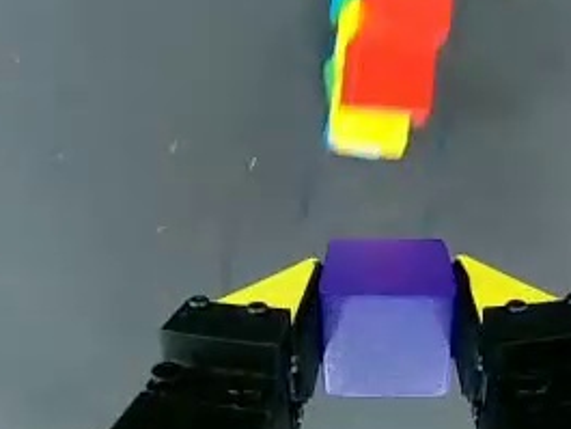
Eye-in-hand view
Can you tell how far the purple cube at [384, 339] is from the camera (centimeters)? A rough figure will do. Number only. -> 11
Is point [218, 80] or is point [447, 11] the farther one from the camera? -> point [218, 80]
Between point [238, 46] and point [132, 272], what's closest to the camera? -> point [238, 46]
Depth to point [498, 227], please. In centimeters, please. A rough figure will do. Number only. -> 29
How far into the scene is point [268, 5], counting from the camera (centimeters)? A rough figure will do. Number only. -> 25
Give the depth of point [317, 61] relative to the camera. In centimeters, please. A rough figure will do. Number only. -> 26
